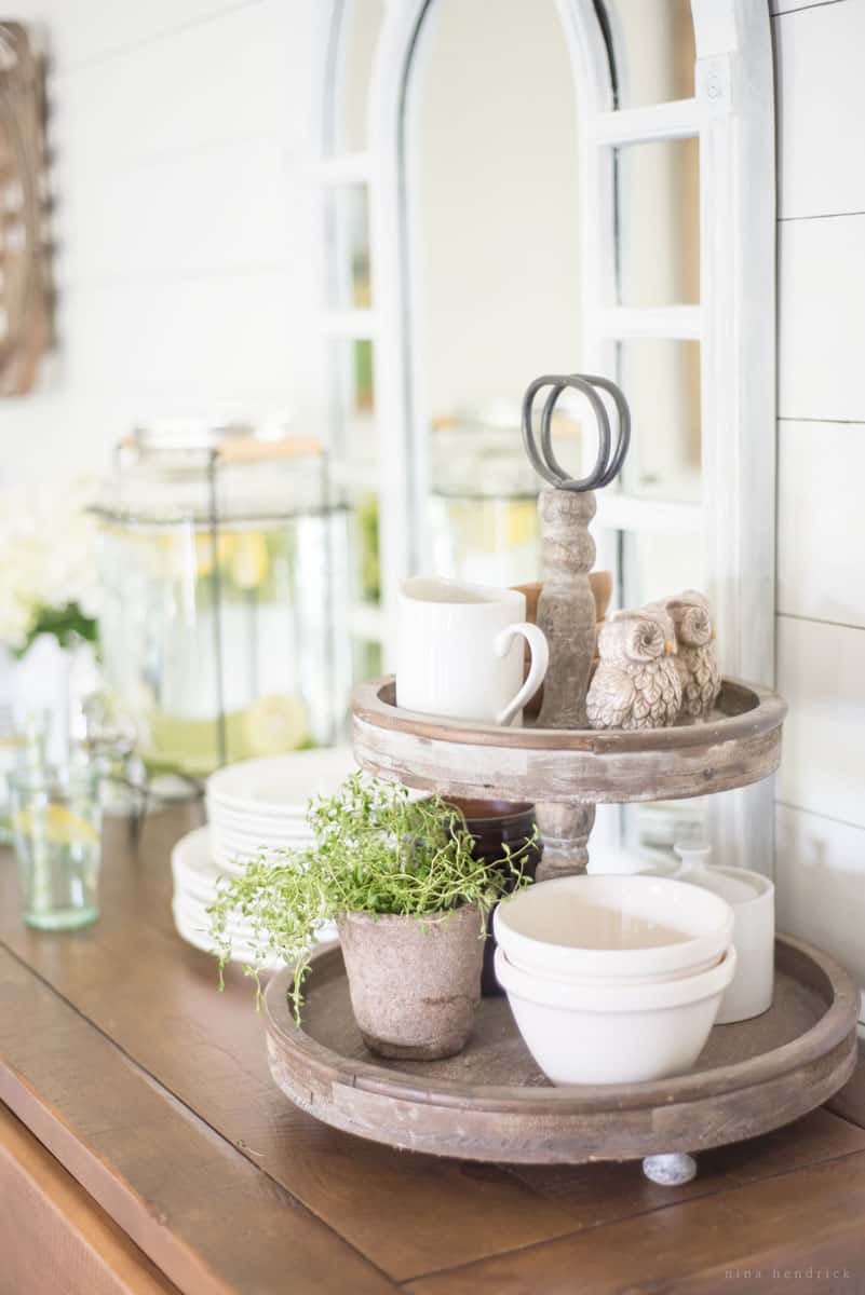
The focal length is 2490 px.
I'm about to grab the glass jar with lid seen at x=221, y=596. How wide is it in metres?
0.24
Give me a length estimate for the wooden top tier tray seen at x=570, y=750. Answer in metres.
0.27
The white ceramic bowl seen at x=616, y=1023 vs the glass jar with lid seen at x=221, y=596, which is nearer the lens?
white ceramic bowl
Would you mind estimating how wide the stacked white bowl seen at x=616, y=973 is in metres?
0.15
How far is the stacked white bowl seen at x=616, y=973 from where the picture was taken in metres?
1.53
